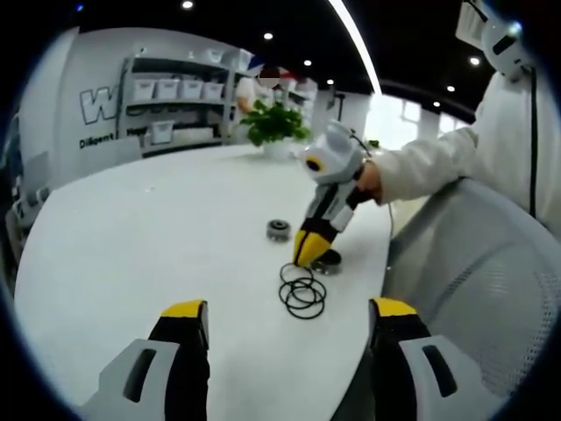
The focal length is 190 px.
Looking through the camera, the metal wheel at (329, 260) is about 24.4cm away.
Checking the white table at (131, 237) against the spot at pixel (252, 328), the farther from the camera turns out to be the white table at (131, 237).
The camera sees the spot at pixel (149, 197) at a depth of 38.6cm.
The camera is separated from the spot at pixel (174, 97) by 156.1cm.
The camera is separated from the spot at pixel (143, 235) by 25.4cm.
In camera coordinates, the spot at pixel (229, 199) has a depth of 42.9cm.
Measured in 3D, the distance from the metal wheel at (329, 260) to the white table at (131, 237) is 33.1cm.
